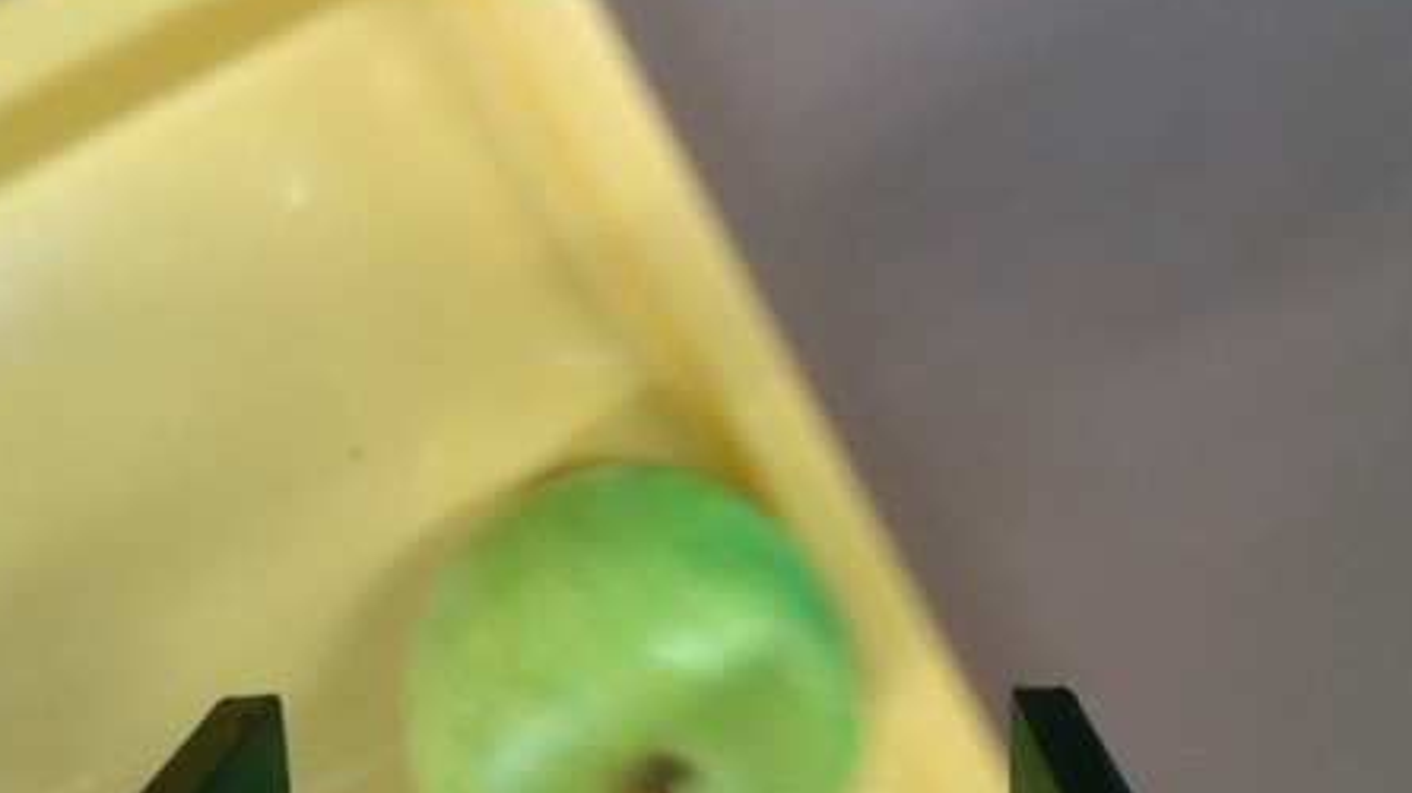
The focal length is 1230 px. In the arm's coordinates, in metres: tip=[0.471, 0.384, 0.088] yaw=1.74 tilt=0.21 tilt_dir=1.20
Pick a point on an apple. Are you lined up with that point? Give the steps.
Apple: at (636, 721)
Where the gripper would land: (618, 571)
Error right in the image ~ 0.001 m
Error up in the image ~ -0.017 m
Image right, in the arm's axes = (cos(yaw), sin(yaw)) = (cos(1.74), sin(1.74)) = (-0.168, 0.986)
Image up, in the arm's axes = (-sin(yaw), cos(yaw)) = (-0.986, -0.168)
Move = error right * image right + error up * image up = 0.001 * (-0.168, 0.986) + (-0.017) * (-0.986, -0.168) = (0.017, 0.004) m
Target = tip + move = (0.471, 0.384) + (0.017, 0.004) = (0.488, 0.388) m
Distance to move = sqrt(0.017**2 + 0.004**2) = 0.017 m
Lined up (within 0.02 m)? 0.017 < 0.02, so yes
